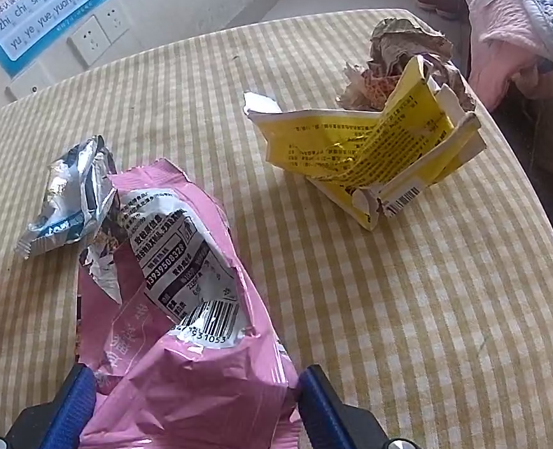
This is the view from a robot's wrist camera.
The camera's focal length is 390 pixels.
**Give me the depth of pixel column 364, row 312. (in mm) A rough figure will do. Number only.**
168

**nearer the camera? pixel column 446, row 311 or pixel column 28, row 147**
pixel column 446, row 311

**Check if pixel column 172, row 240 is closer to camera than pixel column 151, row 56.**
yes

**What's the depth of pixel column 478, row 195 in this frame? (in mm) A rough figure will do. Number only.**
195

